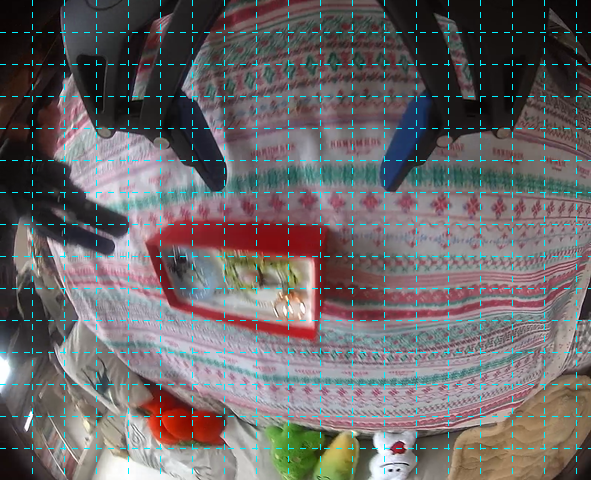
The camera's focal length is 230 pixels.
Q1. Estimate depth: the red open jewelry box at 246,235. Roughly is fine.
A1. 19 centimeters

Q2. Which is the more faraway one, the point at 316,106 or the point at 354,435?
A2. the point at 354,435

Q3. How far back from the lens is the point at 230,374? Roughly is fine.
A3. 36 centimeters

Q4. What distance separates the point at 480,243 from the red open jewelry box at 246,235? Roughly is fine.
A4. 20 centimeters

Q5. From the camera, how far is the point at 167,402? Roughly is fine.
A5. 58 centimeters

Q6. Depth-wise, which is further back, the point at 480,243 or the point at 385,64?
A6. the point at 480,243

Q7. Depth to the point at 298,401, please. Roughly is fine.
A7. 33 centimeters

